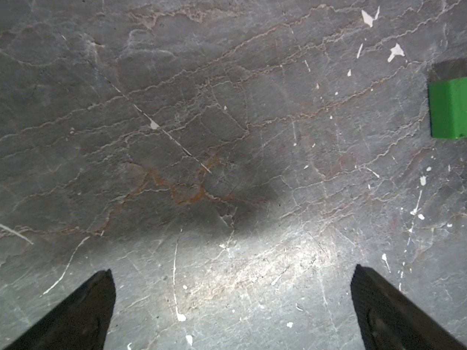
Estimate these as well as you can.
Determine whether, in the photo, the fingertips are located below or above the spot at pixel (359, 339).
above
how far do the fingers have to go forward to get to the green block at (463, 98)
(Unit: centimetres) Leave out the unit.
6.7
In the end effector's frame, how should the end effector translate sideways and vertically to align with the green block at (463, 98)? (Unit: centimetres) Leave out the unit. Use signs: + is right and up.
[12.3, 4.9]
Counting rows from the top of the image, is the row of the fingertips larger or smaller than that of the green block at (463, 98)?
larger
